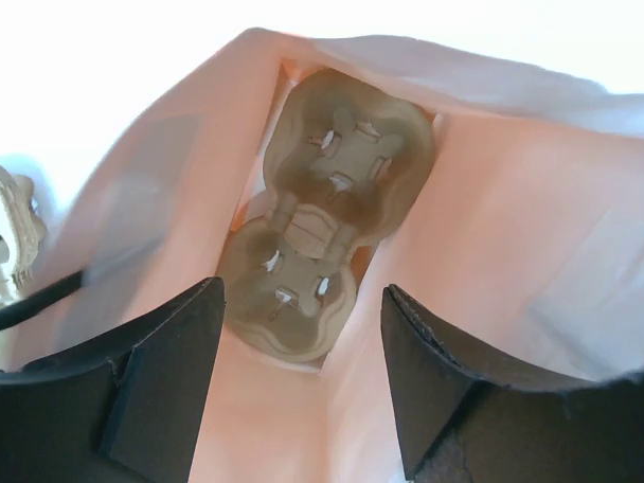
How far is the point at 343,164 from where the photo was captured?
0.216 meters

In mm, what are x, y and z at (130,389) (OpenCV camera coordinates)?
(-36, 28, 77)

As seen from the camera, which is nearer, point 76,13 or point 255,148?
point 255,148

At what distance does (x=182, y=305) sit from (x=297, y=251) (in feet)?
0.372

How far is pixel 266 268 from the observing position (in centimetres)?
23.0

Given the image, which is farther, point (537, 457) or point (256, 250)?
point (256, 250)

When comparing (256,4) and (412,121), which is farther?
(256,4)

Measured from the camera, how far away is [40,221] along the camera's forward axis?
372 mm

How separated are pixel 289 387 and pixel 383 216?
0.122 metres

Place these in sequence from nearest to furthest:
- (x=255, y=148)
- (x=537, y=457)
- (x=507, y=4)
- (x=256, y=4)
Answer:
(x=537, y=457), (x=255, y=148), (x=507, y=4), (x=256, y=4)

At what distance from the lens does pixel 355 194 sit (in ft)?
0.714

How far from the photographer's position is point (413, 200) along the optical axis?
8.57 inches

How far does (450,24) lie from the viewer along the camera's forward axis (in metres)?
0.298

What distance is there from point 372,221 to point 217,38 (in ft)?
0.689

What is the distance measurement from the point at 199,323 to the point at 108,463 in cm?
5.1

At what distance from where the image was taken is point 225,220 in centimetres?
23.0

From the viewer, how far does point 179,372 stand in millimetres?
103

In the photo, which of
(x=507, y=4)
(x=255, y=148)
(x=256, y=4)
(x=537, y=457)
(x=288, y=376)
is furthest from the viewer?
(x=256, y=4)

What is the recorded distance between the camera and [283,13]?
1.014 feet

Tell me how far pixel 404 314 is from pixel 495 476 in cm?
5.5

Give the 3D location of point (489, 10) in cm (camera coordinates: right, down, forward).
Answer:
(11.8, -16.3, 29.2)

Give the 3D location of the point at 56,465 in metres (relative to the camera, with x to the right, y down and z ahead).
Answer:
(-0.039, 0.033, 0.059)

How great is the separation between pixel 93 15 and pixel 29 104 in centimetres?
10.0
